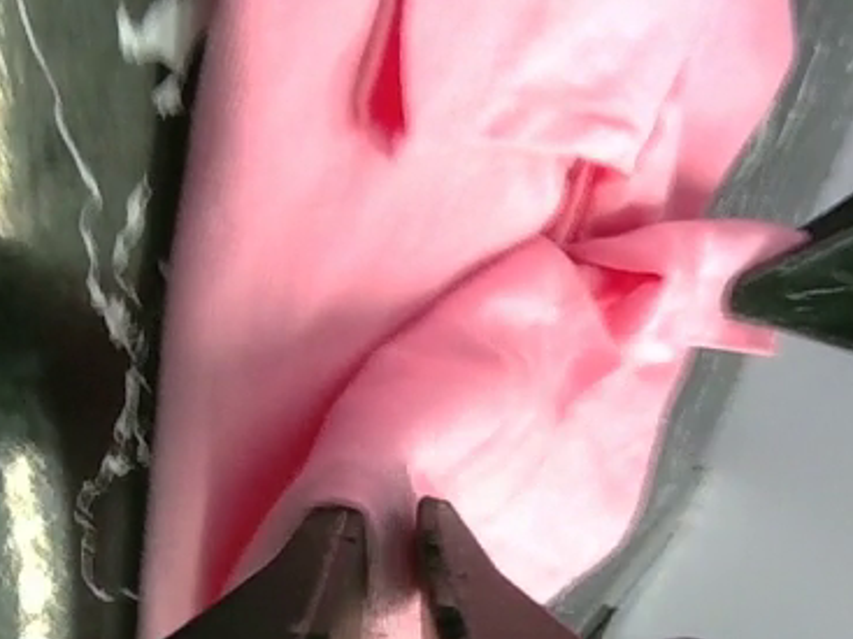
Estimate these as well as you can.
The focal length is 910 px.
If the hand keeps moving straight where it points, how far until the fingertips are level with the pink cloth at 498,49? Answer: Roughly 65 millimetres.
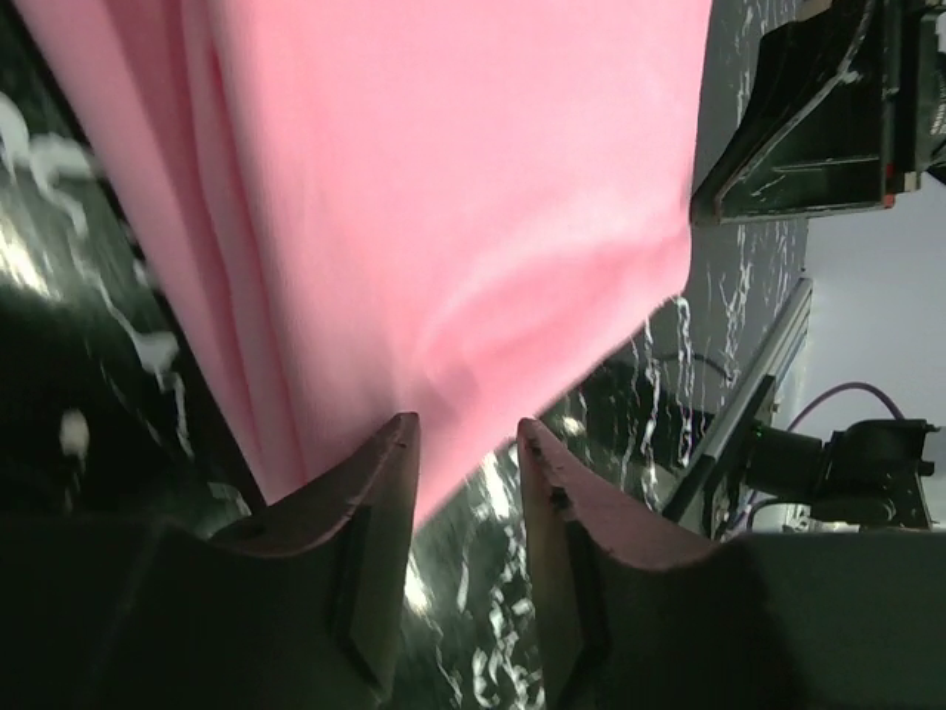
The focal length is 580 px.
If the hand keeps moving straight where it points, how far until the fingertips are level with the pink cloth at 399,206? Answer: Roughly 41 millimetres.
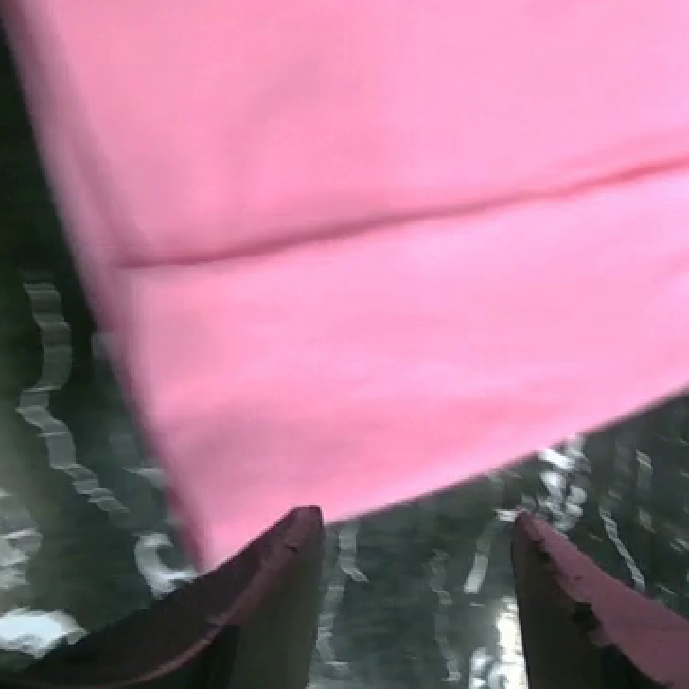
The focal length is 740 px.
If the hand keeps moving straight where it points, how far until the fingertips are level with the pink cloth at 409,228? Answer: Roughly 138 millimetres.
